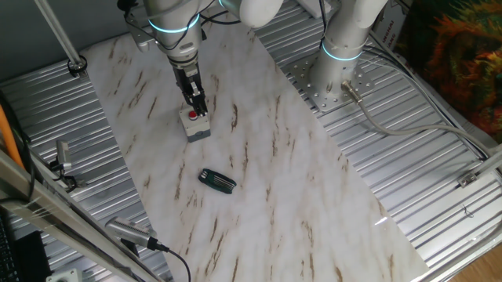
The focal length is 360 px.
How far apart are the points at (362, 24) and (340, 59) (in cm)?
13.9
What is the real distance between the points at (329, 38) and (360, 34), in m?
0.090
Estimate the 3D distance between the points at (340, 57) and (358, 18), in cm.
15.9
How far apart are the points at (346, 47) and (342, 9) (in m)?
0.121
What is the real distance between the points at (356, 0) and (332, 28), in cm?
13.8
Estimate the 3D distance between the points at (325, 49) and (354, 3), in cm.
21.4
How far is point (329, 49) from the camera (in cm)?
108.4
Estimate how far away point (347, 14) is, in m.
0.954
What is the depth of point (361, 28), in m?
0.985
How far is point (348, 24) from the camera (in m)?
0.977
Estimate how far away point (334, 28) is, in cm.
102.0
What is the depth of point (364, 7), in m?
0.902
